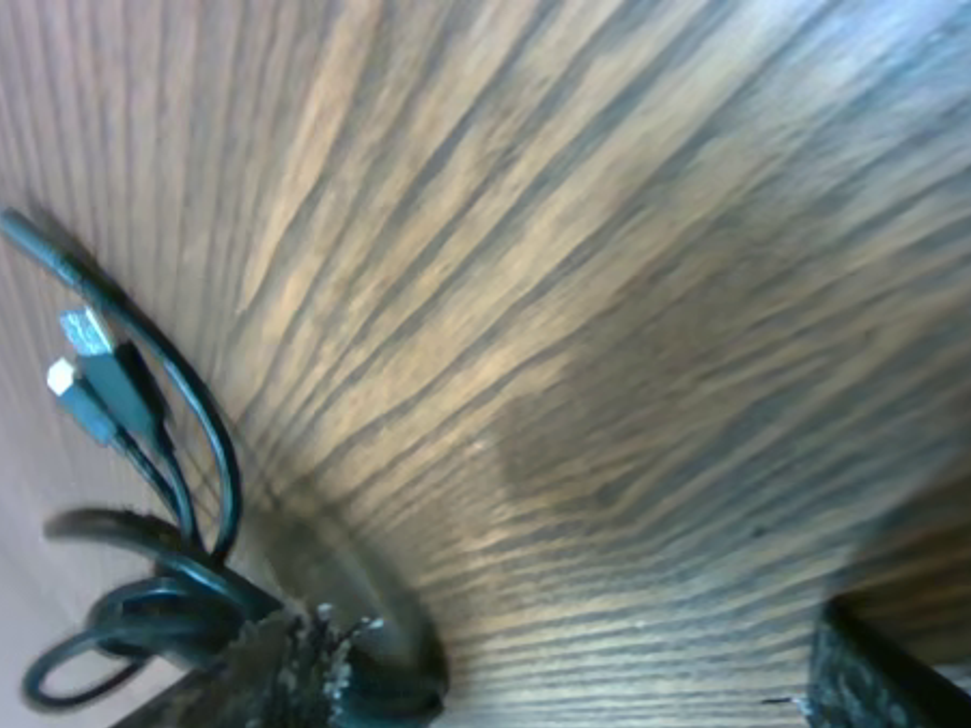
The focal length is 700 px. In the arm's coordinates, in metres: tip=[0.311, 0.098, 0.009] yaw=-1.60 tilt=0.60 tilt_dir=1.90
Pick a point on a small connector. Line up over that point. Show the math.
Small connector: at (69, 388)
Spot straight below the gripper: (653, 544)
Gap right in the image ~ -0.180 m
Gap up in the image ~ -0.034 m (measured in the arm's xy plane; from this camera angle, the point appears above the landing spot)
Image right, in the arm's axes = (cos(yaw), sin(yaw)) = (cos(-1.60), sin(-1.60)) = (-0.029, -1.000)
Image up, in the arm's axes = (-sin(yaw), cos(yaw)) = (1.000, -0.029)
Move = gap right * image right + gap up * image up = -0.180 * (-0.029, -1.000) + (-0.034) * (1.000, -0.029) = (-0.029, 0.181) m
Target = tip + move = (0.311, 0.098) + (-0.029, 0.181) = (0.282, 0.279) m
Length of the move = sqrt((-0.029)**2 + 0.181**2) = 0.183 m
Already lined up (within 0.02 m)? 0.183 >= 0.02, so no
